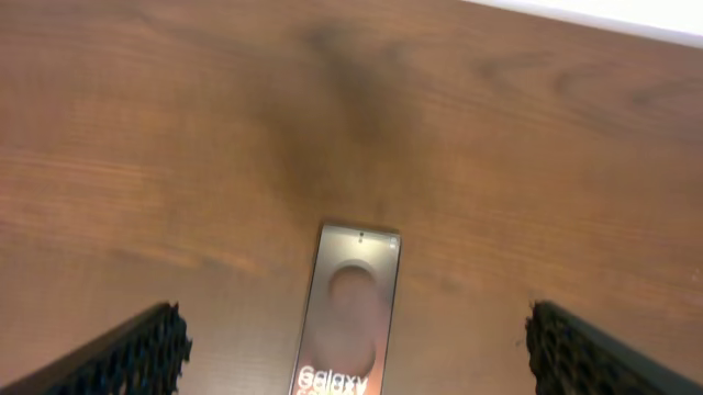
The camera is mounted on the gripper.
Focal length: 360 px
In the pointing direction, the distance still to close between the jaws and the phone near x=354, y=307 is 17 centimeters.
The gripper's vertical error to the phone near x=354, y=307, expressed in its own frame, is 16 centimeters down.
